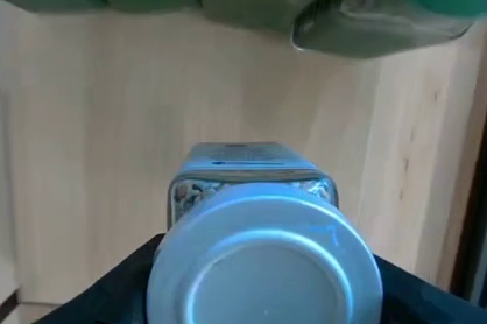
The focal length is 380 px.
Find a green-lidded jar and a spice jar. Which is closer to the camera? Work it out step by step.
Green-lidded jar: pixel (381, 14), depth: about 10.5 cm
Spice jar: pixel (265, 290), depth: about 7.1 cm
Compare the depths: 7.1 < 10.5
Closer: spice jar
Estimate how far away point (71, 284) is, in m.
0.229
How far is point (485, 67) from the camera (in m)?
0.238
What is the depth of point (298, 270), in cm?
7.0
